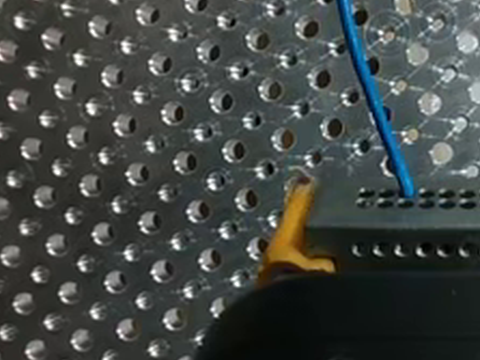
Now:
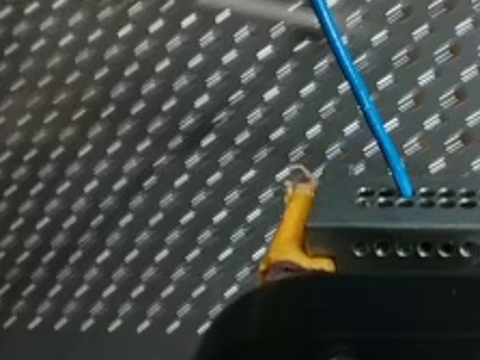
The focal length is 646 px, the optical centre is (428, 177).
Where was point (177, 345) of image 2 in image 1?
out of view
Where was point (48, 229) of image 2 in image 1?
out of view
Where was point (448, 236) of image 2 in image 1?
moved
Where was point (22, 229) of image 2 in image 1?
out of view
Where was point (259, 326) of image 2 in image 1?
on the gripper
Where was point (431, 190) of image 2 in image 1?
on the gripper
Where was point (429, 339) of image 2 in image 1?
on the gripper
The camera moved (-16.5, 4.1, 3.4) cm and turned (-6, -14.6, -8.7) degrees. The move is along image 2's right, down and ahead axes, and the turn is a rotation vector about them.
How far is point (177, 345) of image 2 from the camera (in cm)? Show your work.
Match in image 1: out of view, so can't triangulate
Depth by eye ≈ 35.8 cm
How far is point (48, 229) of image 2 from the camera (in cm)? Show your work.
Match in image 1: out of view, so can't triangulate
Depth by eye ≈ 37.2 cm
